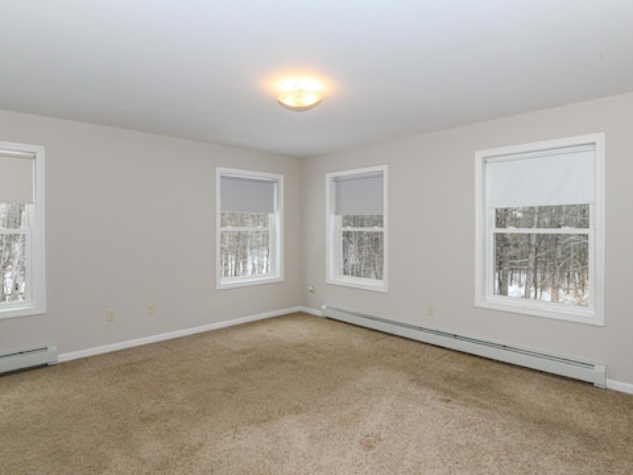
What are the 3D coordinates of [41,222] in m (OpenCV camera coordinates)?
(-2.61, -0.14, 3.82)

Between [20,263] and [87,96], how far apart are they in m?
1.81

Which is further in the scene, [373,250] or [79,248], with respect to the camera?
[373,250]

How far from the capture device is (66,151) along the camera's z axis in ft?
13.0

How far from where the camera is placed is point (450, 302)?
4172 millimetres

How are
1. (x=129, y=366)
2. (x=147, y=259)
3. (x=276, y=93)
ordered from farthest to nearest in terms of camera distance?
(x=147, y=259) > (x=129, y=366) > (x=276, y=93)

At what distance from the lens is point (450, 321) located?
4.18 m

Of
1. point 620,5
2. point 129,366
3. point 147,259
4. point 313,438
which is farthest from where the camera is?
point 147,259

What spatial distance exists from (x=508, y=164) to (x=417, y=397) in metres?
2.41

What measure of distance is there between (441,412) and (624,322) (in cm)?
170

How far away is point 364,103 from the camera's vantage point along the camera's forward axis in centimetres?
334

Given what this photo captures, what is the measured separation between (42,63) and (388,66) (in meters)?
2.28

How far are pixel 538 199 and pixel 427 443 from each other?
2.48m

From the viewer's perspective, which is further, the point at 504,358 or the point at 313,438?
the point at 504,358

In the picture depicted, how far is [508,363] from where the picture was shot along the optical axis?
11.9 ft

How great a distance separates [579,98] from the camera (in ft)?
10.2

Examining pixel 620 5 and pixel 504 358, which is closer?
pixel 620 5

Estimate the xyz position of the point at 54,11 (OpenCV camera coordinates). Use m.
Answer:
(-1.31, -1.14, 2.01)

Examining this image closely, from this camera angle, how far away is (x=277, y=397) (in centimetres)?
302

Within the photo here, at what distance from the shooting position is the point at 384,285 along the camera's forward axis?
4.86 m

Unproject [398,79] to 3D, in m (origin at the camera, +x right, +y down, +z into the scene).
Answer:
(0.60, -1.15, 2.81)

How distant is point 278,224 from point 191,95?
110 inches

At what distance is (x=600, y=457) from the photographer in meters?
2.15
